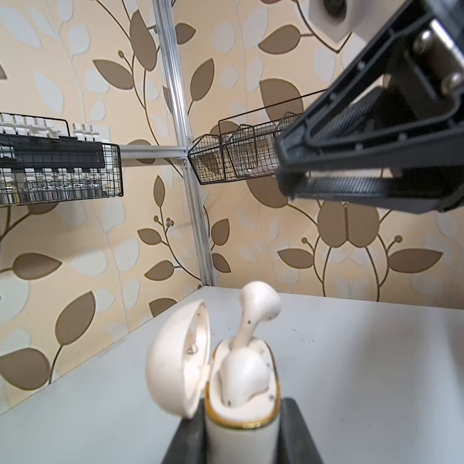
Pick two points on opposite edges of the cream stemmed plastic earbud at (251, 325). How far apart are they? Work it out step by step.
Physical span ~ 4.2 cm
Opposite edges: (239, 406), (259, 281)
Span in pixels = sqrt((259 - 239)**2 + (406 - 281)**2) = 127 px
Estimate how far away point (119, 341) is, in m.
0.670
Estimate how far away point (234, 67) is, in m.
0.765
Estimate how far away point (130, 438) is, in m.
0.400
